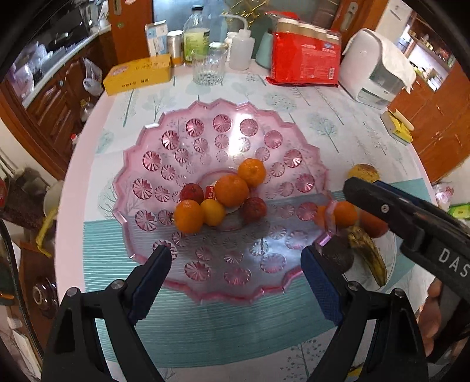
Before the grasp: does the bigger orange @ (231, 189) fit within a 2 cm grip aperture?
no
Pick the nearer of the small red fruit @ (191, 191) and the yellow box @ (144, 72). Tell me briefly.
Going with the small red fruit.
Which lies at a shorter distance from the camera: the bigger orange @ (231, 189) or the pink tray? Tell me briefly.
The bigger orange is the nearer one.
